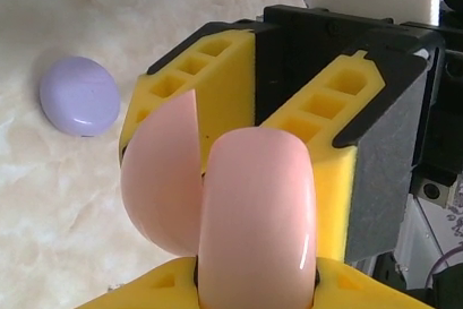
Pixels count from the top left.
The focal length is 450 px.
the closed light purple case at (78, 95) grip opening (m) = 0.047
depth order the pale pink charging case at (257, 235) vs the closed light purple case at (78, 95) - farther = closed light purple case
measured distance the pale pink charging case at (257, 235) to the closed light purple case at (78, 95) (m) = 0.215
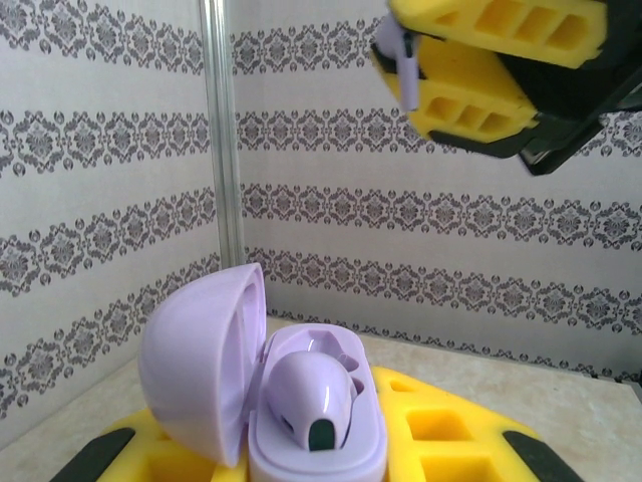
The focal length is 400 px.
the seated earbud at (305, 396) grip opening (m) = 0.014
depth order the held earbud at (397, 44) vs the seated earbud at (305, 396) - farther = held earbud
measured distance the seated earbud at (305, 396) to the held earbud at (397, 44) (m) = 0.113
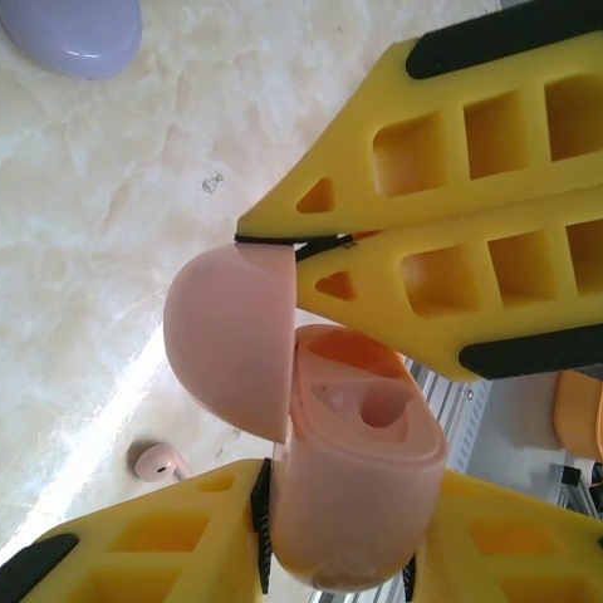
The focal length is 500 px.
the pink earbud at (157, 462) grip opening (m) = 0.014
depth order the pink case at (356, 465) vs the pink earbud at (157, 462) - farther = pink earbud
measured distance the tabletop at (67, 251) to the pink case at (356, 465) (m) = 0.171
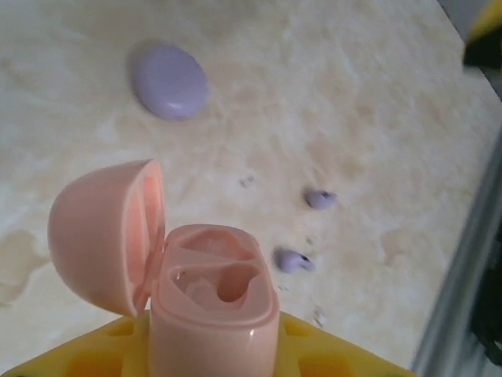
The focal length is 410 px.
the closed purple disc at (170, 83) grip opening (m) = 0.050
depth order the pink charging case at (211, 330) vs the closed purple disc at (170, 83) - farther = closed purple disc
measured distance the pink charging case at (211, 330) to the closed purple disc at (170, 83) (m) = 0.221
